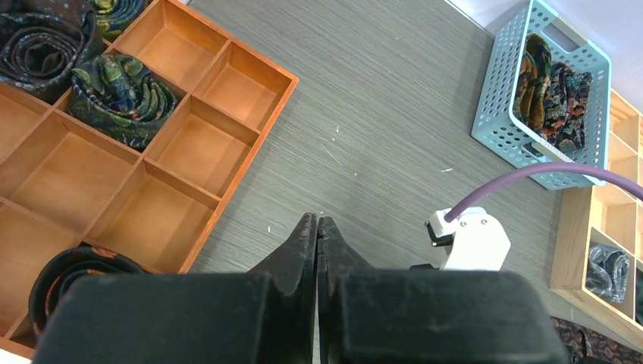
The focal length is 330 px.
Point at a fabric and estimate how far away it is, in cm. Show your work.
Pixel: (121, 101)
Edge pixels: (101, 130), (139, 61)
Size in pixels = √((139 − 101)² + (130 − 61)²) = 79 px
Real size ≈ 7.5 cm
Depth = focal length × real size ÷ size in pixels = 330 × 7.5 ÷ 79 = 31.3 cm
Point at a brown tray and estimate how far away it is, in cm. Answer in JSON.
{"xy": [65, 195], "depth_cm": 31.1}
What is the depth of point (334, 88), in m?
0.462
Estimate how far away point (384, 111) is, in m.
0.485
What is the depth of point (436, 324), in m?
0.031
